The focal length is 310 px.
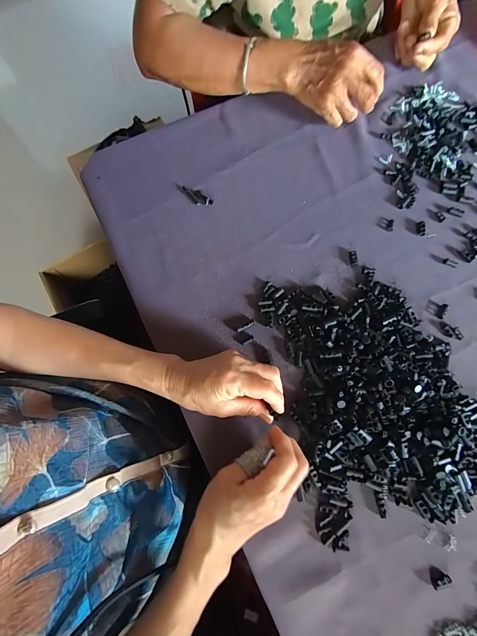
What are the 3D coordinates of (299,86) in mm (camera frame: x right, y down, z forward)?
(84, -314, 436)

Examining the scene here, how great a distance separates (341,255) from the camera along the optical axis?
407 mm

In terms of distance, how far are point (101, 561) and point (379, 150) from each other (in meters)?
0.59

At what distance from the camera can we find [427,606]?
0.931ft

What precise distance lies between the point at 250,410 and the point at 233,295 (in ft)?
0.49

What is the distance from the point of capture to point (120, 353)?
0.32 metres

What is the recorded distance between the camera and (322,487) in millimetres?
314

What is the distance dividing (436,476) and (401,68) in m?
0.61

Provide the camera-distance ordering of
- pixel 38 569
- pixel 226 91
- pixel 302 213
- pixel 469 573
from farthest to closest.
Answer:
pixel 226 91 → pixel 302 213 → pixel 469 573 → pixel 38 569

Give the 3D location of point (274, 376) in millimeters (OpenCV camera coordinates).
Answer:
(37, 62, 311)

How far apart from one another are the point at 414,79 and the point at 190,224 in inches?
16.97

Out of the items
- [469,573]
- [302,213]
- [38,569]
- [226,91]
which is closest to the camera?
[38,569]

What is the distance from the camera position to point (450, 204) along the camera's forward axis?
426 millimetres

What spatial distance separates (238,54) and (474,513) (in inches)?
24.65

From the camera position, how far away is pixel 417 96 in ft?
1.59

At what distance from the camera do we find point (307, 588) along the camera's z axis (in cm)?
29.2

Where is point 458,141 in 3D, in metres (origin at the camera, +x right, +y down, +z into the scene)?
(0.318, -0.253, 0.455)

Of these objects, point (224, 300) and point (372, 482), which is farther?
point (224, 300)

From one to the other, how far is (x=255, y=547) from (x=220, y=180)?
1.511 ft

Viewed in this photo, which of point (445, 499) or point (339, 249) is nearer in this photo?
point (445, 499)

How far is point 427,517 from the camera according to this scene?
0.30m

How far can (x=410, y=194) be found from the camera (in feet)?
1.42
